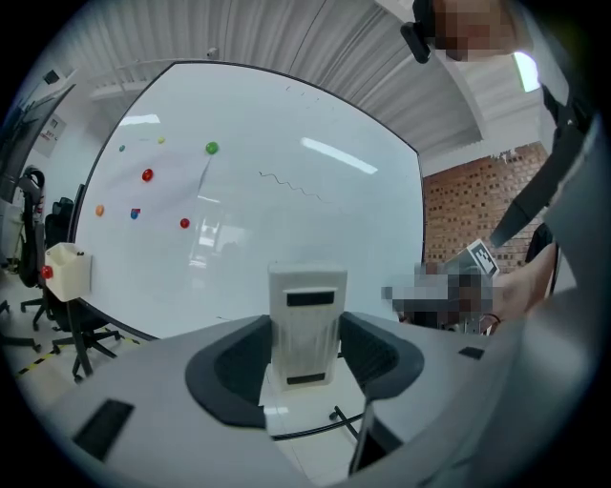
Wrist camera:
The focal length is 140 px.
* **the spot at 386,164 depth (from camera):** 46.3cm
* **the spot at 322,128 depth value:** 38.1cm
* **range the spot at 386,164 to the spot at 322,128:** 27.2cm
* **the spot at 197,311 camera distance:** 25.4cm
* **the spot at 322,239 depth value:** 36.0cm
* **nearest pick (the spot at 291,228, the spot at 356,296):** the spot at 291,228
